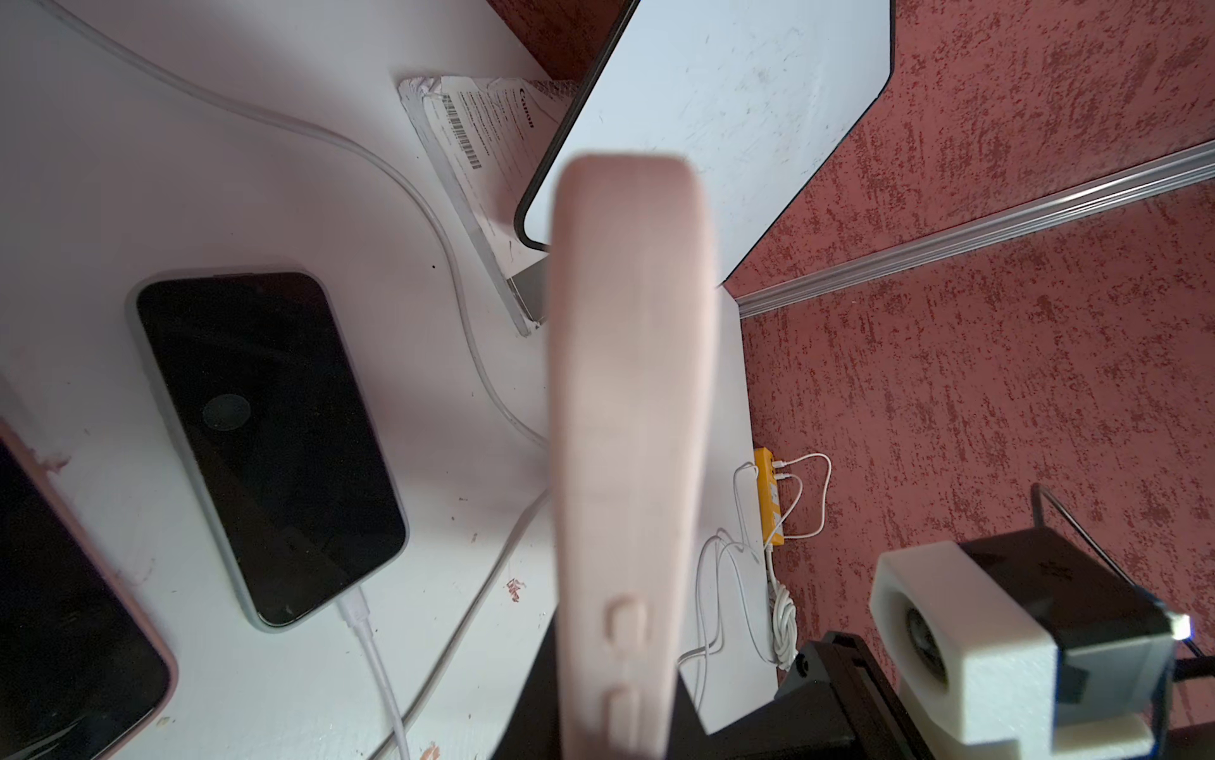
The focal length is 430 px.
- I'm curious how long the phone seen at [267, 420] is.
(1) 7 cm (2) 15 cm (3) 30 cm (4) 3 cm
- (2)
- Please report the distance between the lens and the phone seen at [267, 420].
(1) 5 cm (2) 38 cm (3) 10 cm (4) 19 cm
- (4)
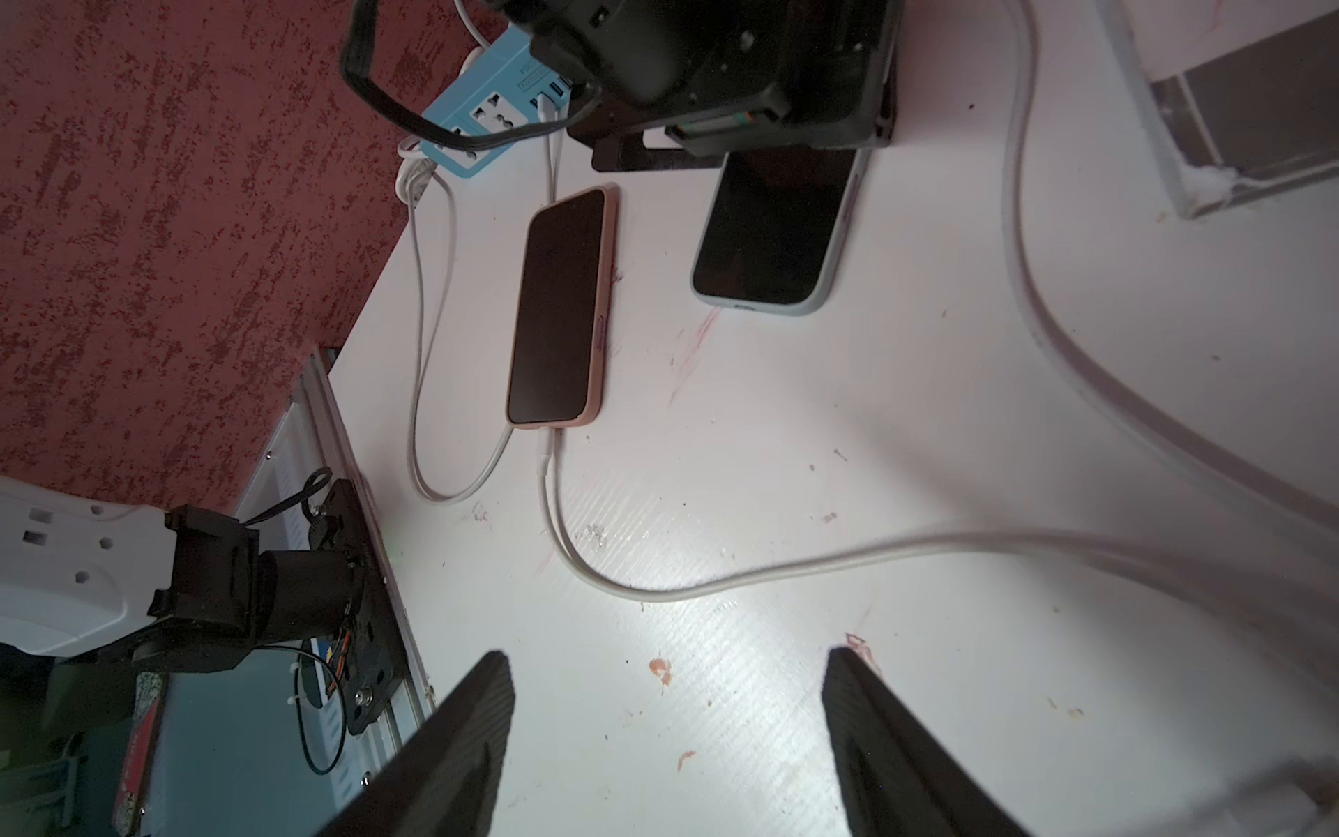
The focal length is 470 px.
- Please report the distance between the lens and the phone seen at [555, 388].
(1) 29 cm (2) 21 cm
- (1)
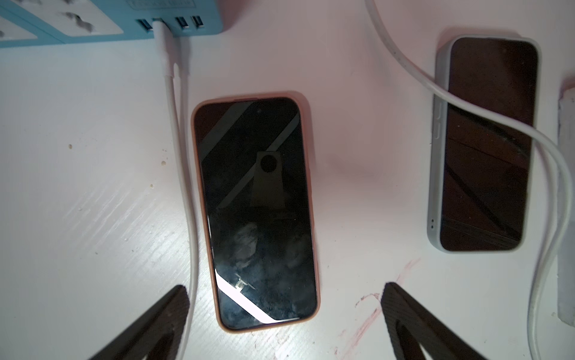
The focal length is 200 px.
- Please report the distance between the lens and the phone seen at [248, 131].
(1) 7 cm (2) 13 cm
- (2)
